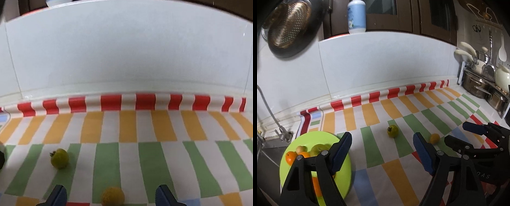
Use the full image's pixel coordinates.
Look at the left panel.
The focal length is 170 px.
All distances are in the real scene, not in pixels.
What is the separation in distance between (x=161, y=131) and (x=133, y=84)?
0.12m

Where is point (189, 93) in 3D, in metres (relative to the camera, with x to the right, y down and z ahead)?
(0.142, -0.027, 0.366)

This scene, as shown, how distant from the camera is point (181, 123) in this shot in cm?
32.6

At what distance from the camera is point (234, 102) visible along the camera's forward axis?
1.208 feet

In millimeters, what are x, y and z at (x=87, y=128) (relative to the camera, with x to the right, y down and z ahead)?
(-75, 48, 314)

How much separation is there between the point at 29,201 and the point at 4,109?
0.932 feet

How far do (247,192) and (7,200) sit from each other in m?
0.35

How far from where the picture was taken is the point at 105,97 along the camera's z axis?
35.4 cm

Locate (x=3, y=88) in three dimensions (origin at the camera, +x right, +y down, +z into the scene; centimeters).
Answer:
(-31.6, -5.6, 35.3)

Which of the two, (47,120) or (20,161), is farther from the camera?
(47,120)

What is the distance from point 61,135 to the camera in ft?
0.97

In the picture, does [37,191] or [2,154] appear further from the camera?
[37,191]

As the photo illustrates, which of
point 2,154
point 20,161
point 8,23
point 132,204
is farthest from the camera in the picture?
point 8,23

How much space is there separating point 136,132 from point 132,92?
0.319 ft

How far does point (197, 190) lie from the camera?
185 millimetres

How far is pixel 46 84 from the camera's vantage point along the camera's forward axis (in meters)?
0.36

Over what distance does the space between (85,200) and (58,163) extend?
6.9 cm

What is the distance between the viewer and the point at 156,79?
0.37 meters

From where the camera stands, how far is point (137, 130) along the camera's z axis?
30.6cm

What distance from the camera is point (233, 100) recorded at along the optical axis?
0.37 meters

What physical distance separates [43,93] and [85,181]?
0.26 metres

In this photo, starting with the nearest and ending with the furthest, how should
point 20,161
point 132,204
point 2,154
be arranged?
point 2,154, point 132,204, point 20,161
